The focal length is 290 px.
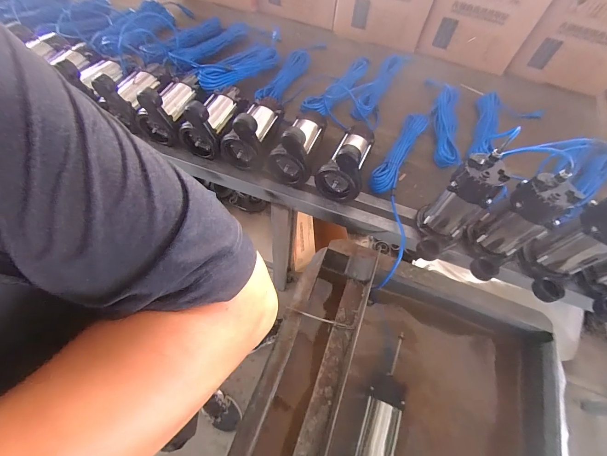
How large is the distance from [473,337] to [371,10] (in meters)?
1.184

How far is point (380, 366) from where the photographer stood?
2.388 feet

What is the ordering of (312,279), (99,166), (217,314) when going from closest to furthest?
(99,166) → (217,314) → (312,279)

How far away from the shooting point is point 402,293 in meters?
0.753

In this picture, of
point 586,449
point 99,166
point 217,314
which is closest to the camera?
point 99,166

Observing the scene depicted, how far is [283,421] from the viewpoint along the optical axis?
2.345 feet

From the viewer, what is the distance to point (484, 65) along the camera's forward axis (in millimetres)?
1100

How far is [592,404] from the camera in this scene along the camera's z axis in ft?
4.014

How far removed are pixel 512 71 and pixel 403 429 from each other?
127.1 cm

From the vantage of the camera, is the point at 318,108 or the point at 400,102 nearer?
the point at 318,108

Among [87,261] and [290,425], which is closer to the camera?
[87,261]

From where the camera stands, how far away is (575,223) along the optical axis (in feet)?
1.946

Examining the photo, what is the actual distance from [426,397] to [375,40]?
1.321 metres

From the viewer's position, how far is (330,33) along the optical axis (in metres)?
1.196

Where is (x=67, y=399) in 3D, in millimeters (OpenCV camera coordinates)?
(-105, 76, 128)

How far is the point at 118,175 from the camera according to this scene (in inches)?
5.67

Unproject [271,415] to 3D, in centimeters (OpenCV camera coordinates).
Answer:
(-8.1, 47.4, 72.6)

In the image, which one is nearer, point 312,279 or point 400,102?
point 312,279

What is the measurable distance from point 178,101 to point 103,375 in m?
0.912

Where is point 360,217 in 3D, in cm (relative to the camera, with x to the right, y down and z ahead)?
(15.4, -2.9, 77.2)

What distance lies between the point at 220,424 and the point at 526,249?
1.217m

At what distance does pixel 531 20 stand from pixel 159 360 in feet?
4.596

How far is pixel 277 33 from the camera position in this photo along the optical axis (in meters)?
1.174
